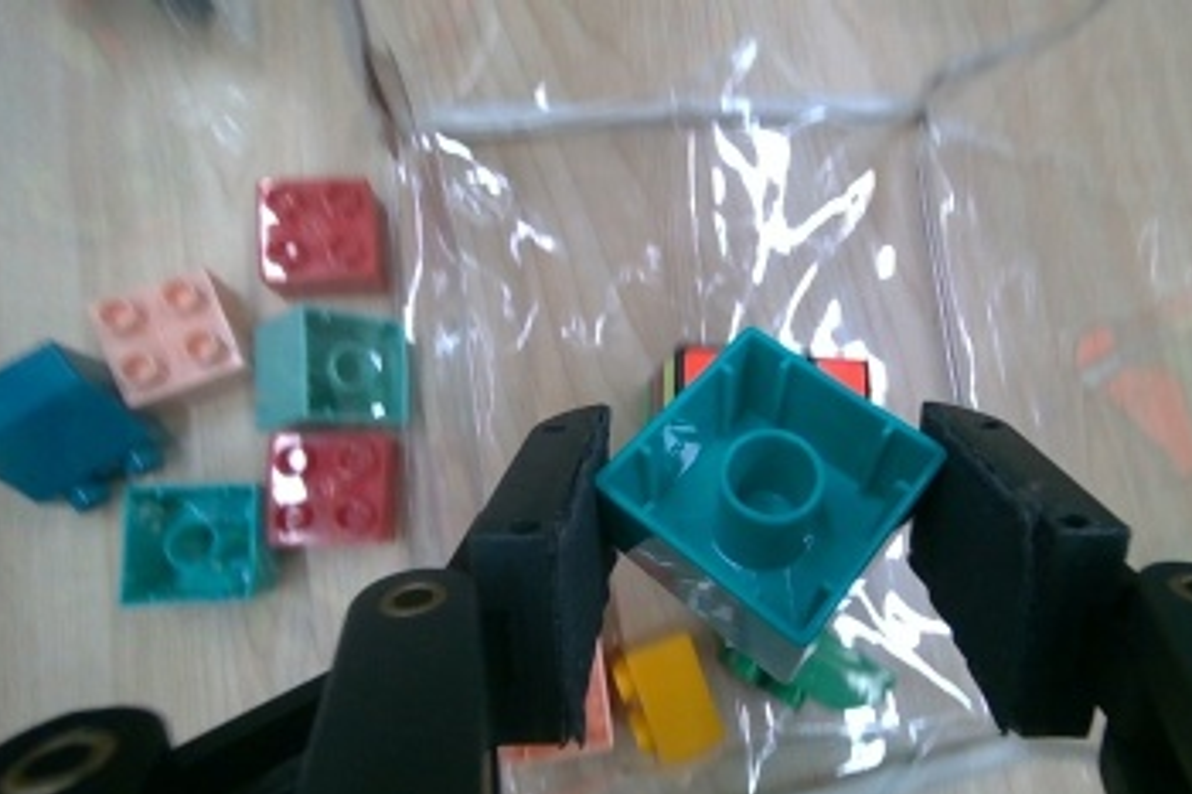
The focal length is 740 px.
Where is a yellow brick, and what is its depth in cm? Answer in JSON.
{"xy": [676, 693], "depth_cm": 20.6}
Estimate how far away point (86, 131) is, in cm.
22.8
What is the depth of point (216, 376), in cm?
20.8
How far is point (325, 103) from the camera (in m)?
0.245
